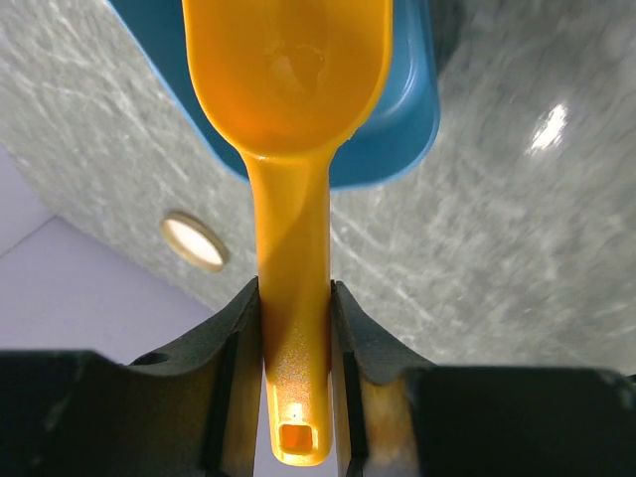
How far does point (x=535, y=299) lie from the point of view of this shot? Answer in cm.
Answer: Around 24.9cm.
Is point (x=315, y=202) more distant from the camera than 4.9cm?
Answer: Yes.
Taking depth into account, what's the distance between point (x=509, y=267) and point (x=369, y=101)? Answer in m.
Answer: Around 0.181m.
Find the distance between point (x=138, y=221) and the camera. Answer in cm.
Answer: Around 48.3cm.
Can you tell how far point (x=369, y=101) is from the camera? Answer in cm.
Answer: Around 10.1cm.
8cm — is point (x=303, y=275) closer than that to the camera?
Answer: No.
